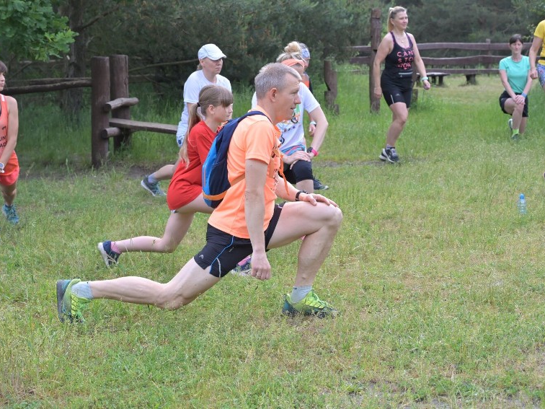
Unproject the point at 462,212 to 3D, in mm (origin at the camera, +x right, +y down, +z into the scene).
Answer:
(1892, 79, 7847)

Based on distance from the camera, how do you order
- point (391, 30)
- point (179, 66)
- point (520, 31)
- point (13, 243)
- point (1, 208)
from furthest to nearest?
point (520, 31) → point (179, 66) → point (391, 30) → point (1, 208) → point (13, 243)

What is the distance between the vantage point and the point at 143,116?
13631 mm

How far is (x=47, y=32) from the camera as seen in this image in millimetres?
9414

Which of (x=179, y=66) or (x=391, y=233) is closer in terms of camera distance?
(x=391, y=233)

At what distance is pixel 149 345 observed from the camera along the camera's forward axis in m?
4.56

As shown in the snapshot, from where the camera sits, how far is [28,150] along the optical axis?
11.9 m

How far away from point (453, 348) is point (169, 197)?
2.40m

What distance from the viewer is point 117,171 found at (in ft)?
34.4

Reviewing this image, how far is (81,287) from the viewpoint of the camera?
4.73 m

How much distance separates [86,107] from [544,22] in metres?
8.25

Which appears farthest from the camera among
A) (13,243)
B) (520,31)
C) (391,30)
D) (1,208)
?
(520,31)

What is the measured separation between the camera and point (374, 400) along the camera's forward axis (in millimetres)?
3783

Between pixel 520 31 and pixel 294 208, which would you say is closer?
pixel 294 208

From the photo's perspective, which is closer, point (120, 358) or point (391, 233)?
point (120, 358)

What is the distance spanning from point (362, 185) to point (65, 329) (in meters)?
4.96

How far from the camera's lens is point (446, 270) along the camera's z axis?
5993mm

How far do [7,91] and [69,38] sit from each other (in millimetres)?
2524

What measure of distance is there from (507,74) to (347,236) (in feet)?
22.0

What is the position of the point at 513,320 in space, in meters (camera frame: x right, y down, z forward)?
(1.48, 0.71, 4.84)

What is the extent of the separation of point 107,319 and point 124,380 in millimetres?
983

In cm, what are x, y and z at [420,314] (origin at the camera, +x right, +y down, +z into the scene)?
(94, 70, 500)

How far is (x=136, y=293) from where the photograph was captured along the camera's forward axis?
4.65 m
